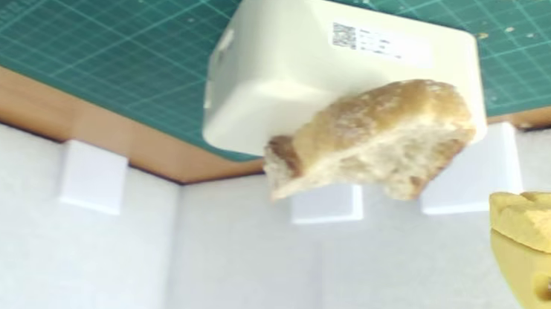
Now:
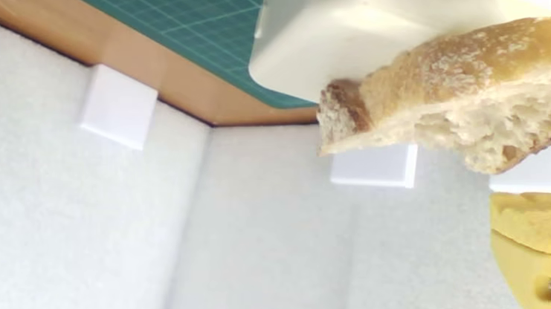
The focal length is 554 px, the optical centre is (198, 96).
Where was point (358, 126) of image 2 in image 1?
[294, 173]
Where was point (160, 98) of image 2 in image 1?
[130, 164]
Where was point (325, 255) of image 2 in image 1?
[296, 290]
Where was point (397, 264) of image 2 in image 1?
[358, 289]
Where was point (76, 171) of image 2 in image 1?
[59, 242]
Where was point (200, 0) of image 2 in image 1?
[156, 77]
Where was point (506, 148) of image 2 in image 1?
[412, 178]
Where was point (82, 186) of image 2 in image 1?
[66, 255]
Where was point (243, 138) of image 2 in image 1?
[212, 191]
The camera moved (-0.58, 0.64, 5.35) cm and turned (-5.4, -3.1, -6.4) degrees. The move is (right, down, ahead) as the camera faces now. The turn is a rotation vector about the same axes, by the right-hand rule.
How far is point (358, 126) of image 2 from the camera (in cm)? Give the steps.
Same point in image 1: (294, 173)
Lens distortion: small
Without the rotation = (294, 173) rotated by (5.4, 3.1, 6.4) degrees = (318, 133)
Shift in x = 318 - 358 = -40 px
Pixels from centre = 318 - 198 = 120 px
Depth = (focal length · move right - pixels from centre · move ahead) / shift = (554 · (-0.58) - 120 · 5.35) / (-40) = (-321.32 - 642) / (-40) = -963.32 / (-40) = 24.1 cm
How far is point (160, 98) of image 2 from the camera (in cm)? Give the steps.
Same point in image 1: (130, 164)
Lens distortion: small
Without the rotation = (130, 164) rotated by (5.4, 3.1, 6.4) degrees = (156, 105)
Shift in y = 105 - 98 = 7 px, too small to triangulate
Depth ≈ 58.2 cm
